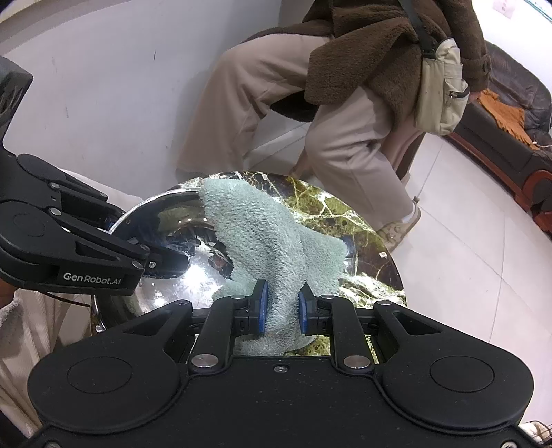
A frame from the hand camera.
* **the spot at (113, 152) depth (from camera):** 22.2 in.
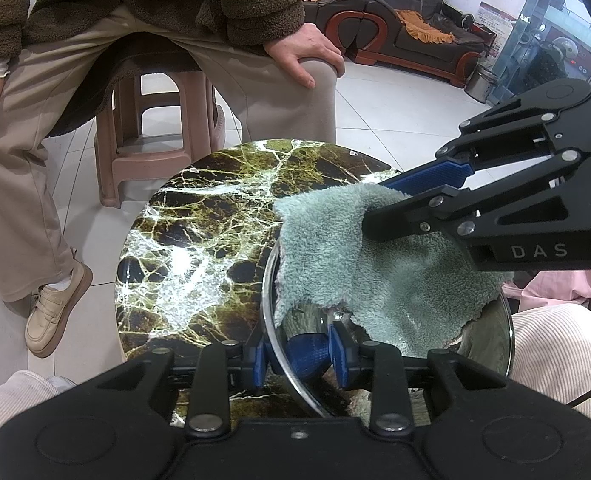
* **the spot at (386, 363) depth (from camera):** 3.5 in.
